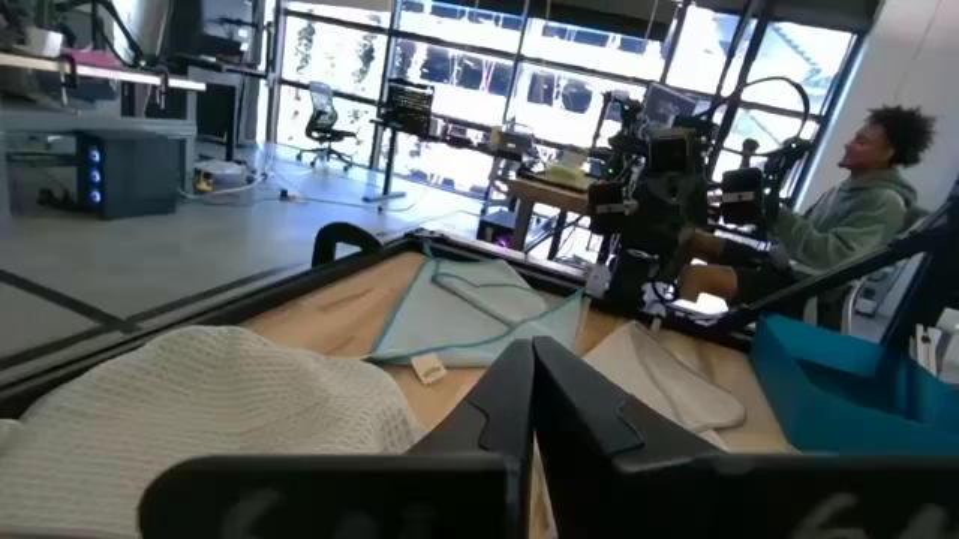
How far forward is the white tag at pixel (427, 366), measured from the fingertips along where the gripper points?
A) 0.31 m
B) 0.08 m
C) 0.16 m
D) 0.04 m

A

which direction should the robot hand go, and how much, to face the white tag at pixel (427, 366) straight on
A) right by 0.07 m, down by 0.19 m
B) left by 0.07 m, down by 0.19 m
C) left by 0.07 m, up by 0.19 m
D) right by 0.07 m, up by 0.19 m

B

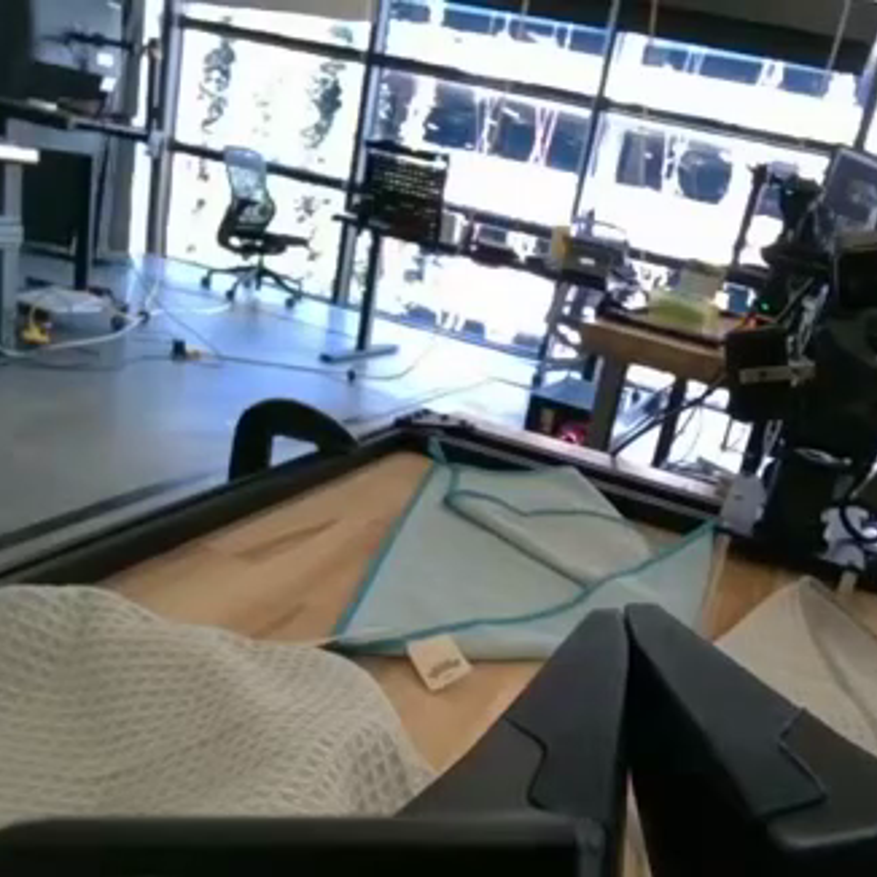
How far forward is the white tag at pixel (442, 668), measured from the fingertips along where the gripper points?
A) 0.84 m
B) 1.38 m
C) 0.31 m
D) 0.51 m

C

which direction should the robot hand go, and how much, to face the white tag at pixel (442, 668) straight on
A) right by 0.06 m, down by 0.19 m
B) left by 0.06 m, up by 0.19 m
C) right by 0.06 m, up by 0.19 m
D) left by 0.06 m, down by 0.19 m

D

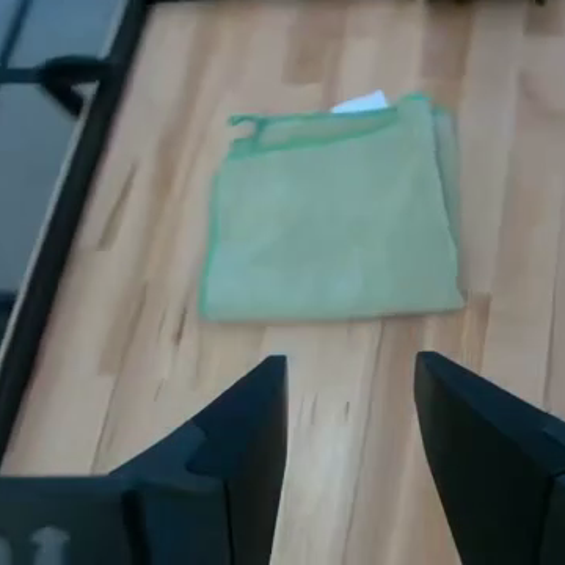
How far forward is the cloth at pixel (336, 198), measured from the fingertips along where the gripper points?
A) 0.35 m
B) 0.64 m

A

